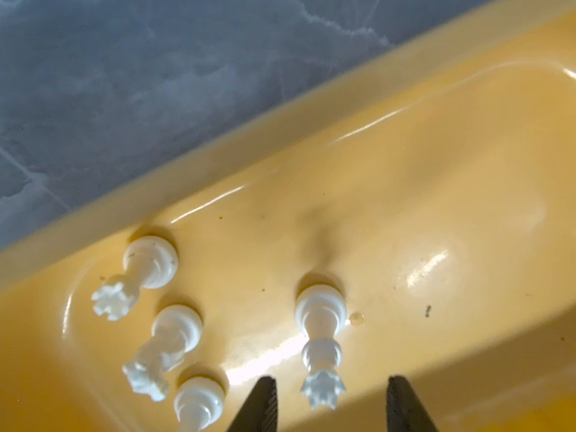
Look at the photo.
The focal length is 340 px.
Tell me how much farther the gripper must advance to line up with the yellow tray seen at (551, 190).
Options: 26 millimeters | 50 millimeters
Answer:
50 millimeters
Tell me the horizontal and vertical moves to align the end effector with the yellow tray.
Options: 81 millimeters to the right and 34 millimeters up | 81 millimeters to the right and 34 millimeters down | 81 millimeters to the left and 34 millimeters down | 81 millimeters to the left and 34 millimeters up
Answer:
81 millimeters to the right and 34 millimeters up
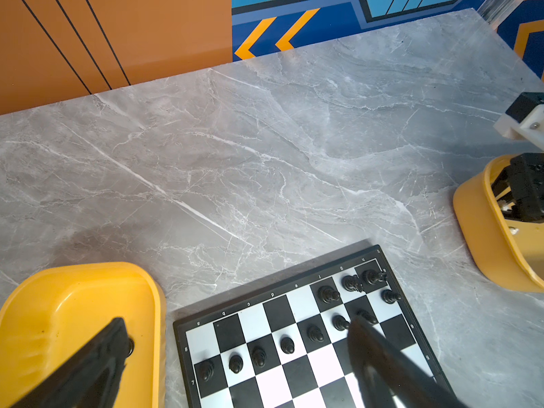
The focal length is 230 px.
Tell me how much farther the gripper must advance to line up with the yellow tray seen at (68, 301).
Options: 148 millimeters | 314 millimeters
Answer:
148 millimeters
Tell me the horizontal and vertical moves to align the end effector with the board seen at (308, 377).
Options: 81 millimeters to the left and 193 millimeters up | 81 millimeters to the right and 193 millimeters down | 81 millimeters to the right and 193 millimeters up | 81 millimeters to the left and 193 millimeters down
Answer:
81 millimeters to the right and 193 millimeters down
